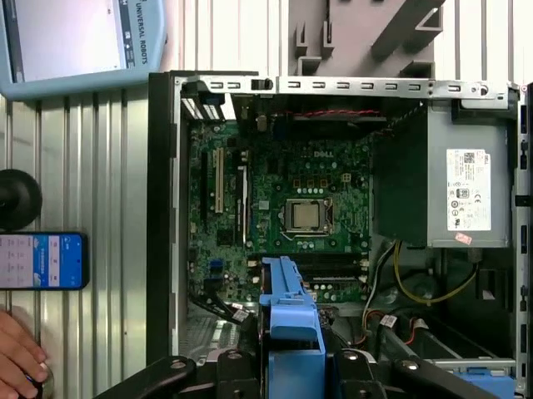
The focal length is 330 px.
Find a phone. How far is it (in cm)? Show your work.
Location: (37, 261)
Opposite edges: (44, 232), (44, 289)
Size in the image = 289 − 232 = 57 px
Actual size ≈ 7.8 cm
Distance from the camera = focal length × actual size ÷ size in the image = 330 × 7.8 ÷ 57 = 45.2 cm
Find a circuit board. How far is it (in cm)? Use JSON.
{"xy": [271, 195], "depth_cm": 44.6}
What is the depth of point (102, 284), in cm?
45.6
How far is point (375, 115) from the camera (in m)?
0.310
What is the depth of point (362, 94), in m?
0.294
